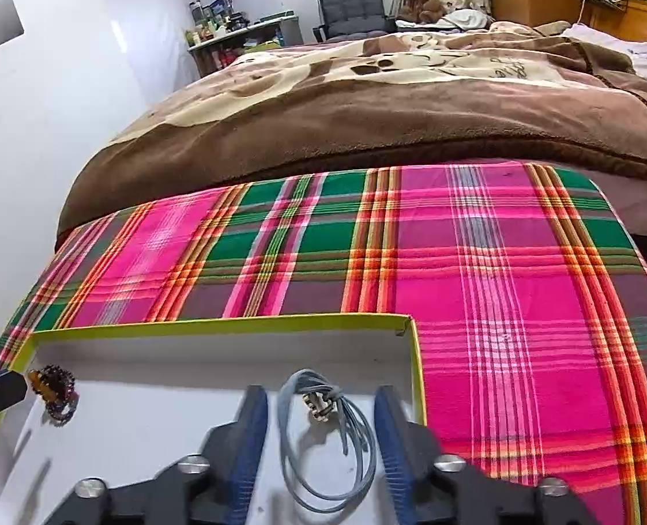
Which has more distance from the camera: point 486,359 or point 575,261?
point 575,261
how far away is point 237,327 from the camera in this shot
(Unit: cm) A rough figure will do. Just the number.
17
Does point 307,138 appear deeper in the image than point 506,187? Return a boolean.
true
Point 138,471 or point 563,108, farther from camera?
point 563,108
